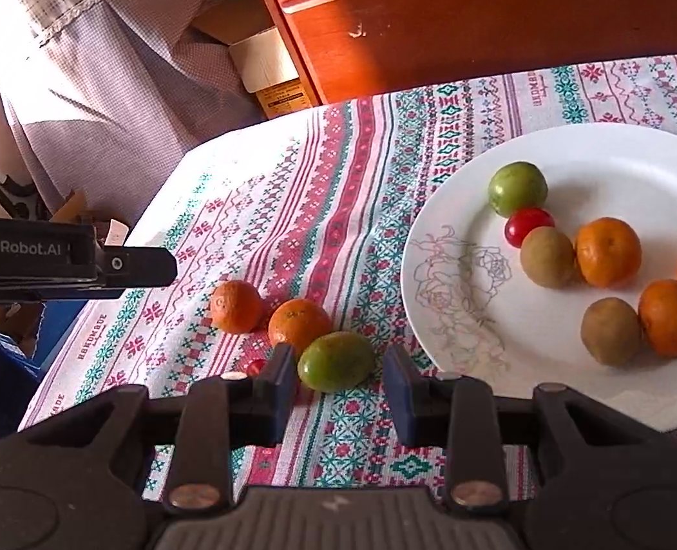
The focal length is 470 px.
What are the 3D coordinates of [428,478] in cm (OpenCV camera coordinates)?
(3.6, 8.3, 18.1)

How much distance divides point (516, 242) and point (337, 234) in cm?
11.6

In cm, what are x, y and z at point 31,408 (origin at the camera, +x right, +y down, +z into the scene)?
(-22.2, 10.1, 28.9)

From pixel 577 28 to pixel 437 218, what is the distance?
207 millimetres

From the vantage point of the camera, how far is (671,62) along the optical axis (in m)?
0.278

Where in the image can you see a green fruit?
(335, 362)

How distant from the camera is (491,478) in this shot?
2.46 inches

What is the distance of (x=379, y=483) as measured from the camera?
0.612 feet

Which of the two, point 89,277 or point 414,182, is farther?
point 414,182

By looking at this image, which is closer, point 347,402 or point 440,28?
point 347,402

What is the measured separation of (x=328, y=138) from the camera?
0.387m

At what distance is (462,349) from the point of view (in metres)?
0.201

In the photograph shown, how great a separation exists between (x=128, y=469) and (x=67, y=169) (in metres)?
0.655

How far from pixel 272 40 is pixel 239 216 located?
285mm

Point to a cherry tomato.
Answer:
(255, 367)

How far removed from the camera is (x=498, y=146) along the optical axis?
0.286 meters

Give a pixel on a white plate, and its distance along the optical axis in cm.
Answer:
(632,151), 24.4 cm

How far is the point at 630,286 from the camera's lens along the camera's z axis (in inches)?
7.72

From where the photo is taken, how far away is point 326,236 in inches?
12.03

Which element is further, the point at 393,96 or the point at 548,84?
the point at 393,96
